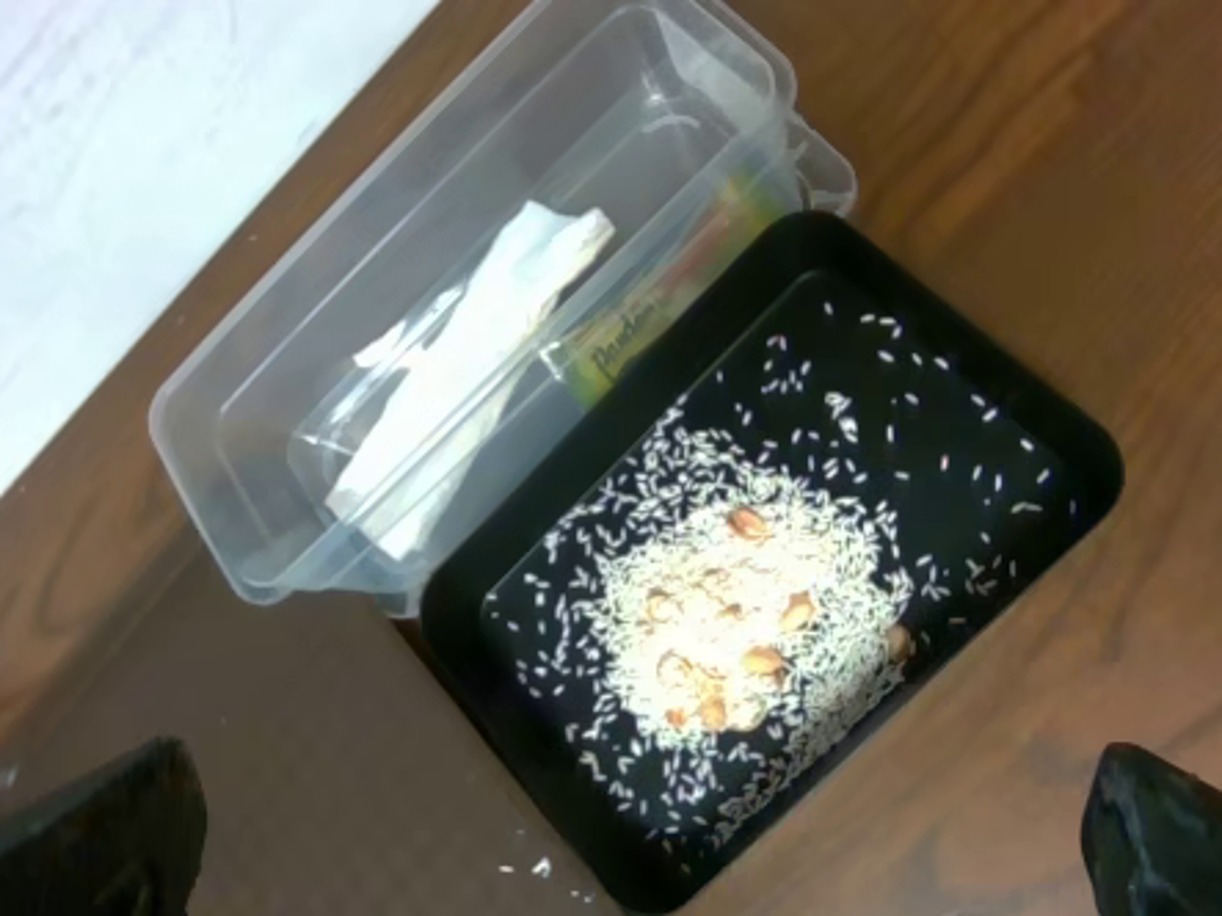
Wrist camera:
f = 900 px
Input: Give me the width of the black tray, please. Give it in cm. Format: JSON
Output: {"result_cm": 19.0}
